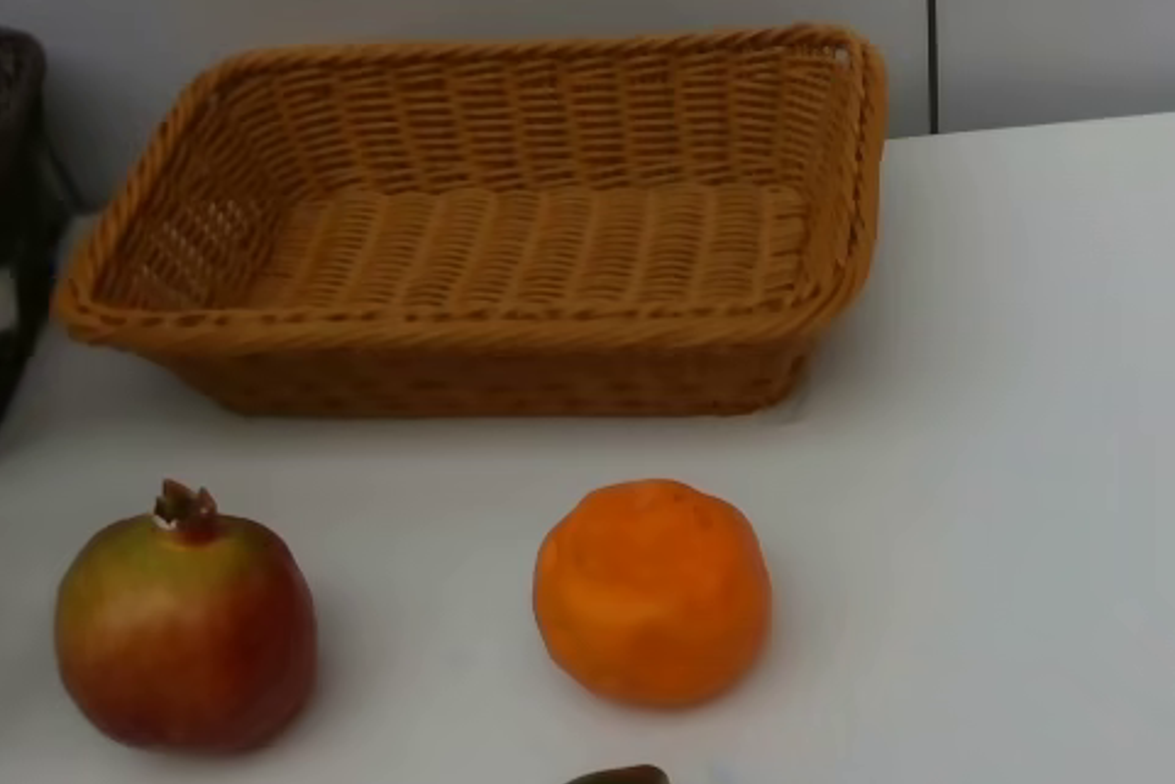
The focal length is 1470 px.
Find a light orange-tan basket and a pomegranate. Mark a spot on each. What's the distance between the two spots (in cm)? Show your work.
Light orange-tan basket: at (575, 223), depth ≈ 65.1 cm
Pomegranate: at (184, 602), depth ≈ 42.4 cm
Difference in the image plane ≈ 18.2 cm
Depth difference = 65.1 - 42.4 = 22.7 cm
Distance = √(difference in the image plane² + depth difference²) = √(18.2² + 22.7²) = 29.1 cm
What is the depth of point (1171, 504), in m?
0.50
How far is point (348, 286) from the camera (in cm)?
63.7
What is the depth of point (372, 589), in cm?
51.6
